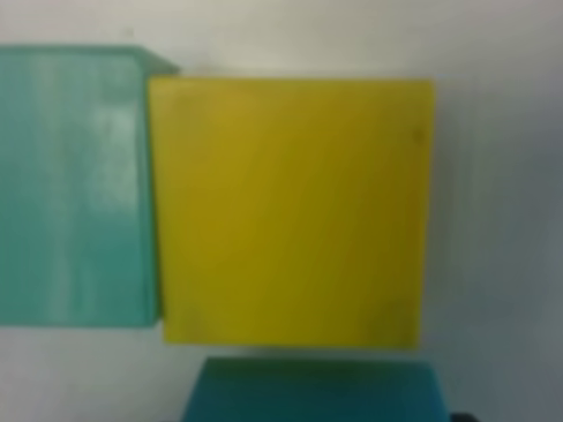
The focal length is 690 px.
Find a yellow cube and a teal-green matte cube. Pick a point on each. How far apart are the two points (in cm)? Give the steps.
Yellow cube: pixel (293, 181), depth ≈ 9.8 cm
Teal-green matte cube: pixel (34, 213), depth ≈ 9.9 cm
Difference across the image ≈ 3.7 cm
Depth difference = 9.9 - 9.8 = 0.1 cm
Distance = √(difference across the image² + depth difference²) = √(3.7² + 0.1²) = 3.7 cm
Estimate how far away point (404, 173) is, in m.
0.098
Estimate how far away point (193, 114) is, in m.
0.096
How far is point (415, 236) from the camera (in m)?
0.100
